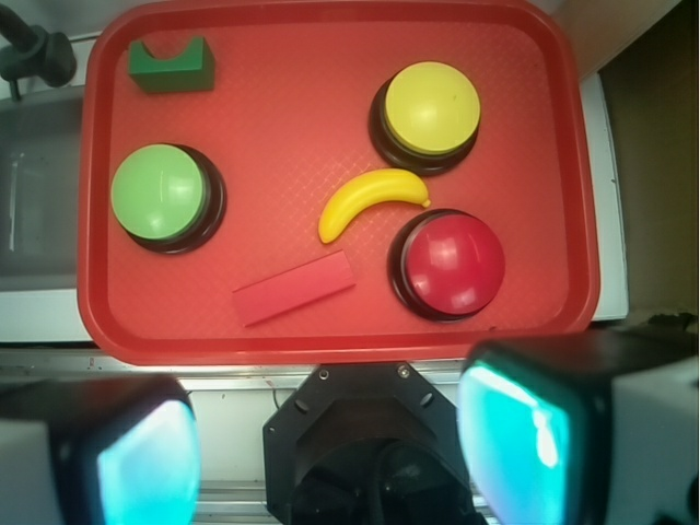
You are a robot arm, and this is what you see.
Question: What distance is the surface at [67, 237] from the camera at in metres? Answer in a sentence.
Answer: From where the picture was taken, the surface at [67, 237] is about 0.294 m away.

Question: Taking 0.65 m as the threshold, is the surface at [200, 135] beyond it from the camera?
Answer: No

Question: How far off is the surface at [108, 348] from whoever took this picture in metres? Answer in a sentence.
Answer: From the viewpoint of this photo, the surface at [108, 348] is 0.270 m away.

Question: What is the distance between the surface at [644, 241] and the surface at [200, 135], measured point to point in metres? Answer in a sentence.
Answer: The estimated distance from the surface at [200, 135] to the surface at [644, 241] is 0.379 m.

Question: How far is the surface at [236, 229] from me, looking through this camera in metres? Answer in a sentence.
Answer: Seen from the camera, the surface at [236, 229] lies at a depth of 0.288 m.

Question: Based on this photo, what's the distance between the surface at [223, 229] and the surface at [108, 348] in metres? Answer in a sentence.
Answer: Measured point to point, the surface at [223, 229] and the surface at [108, 348] are 0.128 m apart.

